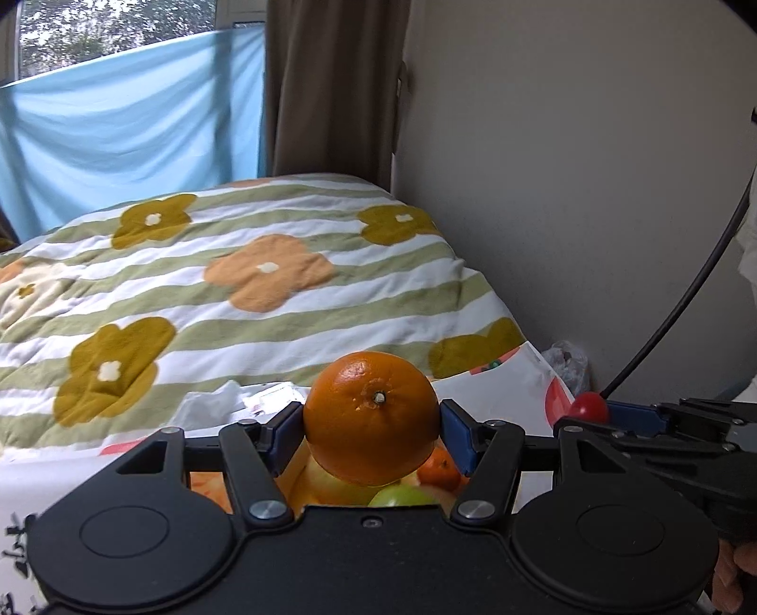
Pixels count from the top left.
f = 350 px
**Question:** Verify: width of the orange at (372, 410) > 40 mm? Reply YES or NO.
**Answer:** YES

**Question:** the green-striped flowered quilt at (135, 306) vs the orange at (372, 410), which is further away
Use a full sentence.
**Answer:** For the green-striped flowered quilt at (135, 306) versus the orange at (372, 410), the deeper object is the green-striped flowered quilt.

